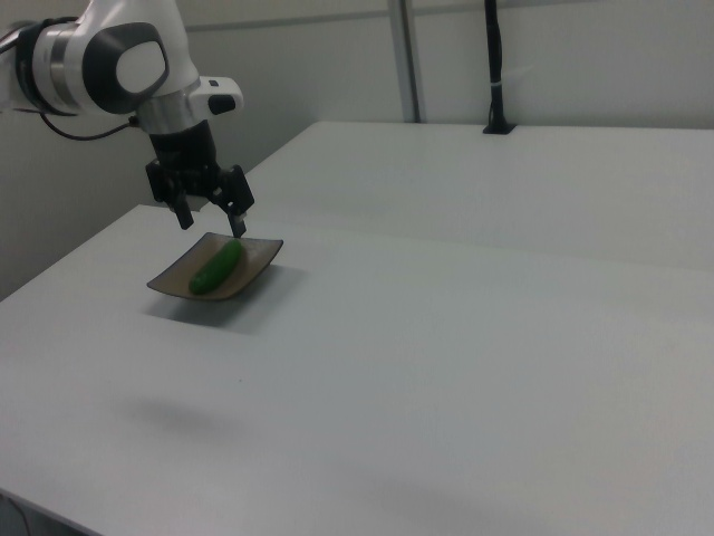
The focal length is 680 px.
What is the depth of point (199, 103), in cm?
81.8
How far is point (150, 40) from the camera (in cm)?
72.5
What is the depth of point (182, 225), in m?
0.962
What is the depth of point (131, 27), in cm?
71.9
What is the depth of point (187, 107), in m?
0.814
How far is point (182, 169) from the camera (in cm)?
85.7
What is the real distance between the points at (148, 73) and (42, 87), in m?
0.111
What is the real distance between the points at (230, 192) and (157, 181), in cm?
12.1
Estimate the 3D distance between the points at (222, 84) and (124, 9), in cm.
15.6
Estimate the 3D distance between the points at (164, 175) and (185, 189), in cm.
4.0
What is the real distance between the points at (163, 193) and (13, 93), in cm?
24.9
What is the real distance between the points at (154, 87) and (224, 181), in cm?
15.8
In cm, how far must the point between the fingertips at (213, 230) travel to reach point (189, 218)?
4.5
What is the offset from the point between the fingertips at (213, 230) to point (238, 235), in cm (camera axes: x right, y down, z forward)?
4.0, 0.8, -3.0
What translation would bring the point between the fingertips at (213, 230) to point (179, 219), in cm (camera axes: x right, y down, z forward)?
-4.9, -1.6, 0.1
